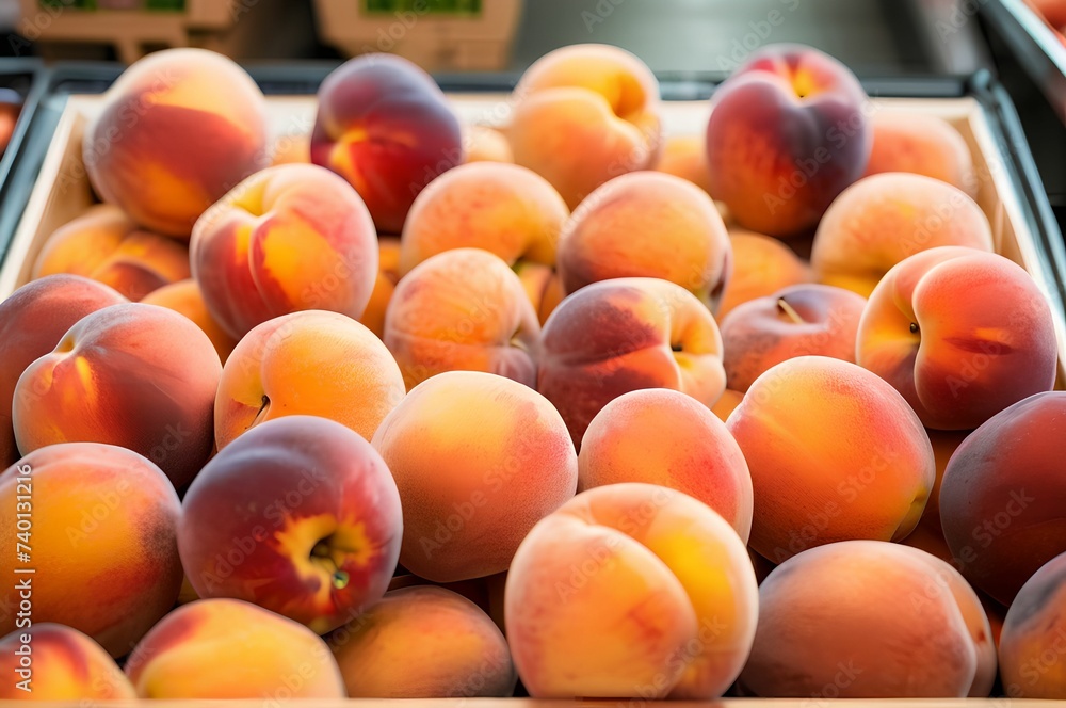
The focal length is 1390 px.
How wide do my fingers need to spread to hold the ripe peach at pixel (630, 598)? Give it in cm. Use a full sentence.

The width of the ripe peach at pixel (630, 598) is 7.3 cm.

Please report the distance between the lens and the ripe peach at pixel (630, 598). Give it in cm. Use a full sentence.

In this image, the depth of the ripe peach at pixel (630, 598) is roughly 39.4 cm.

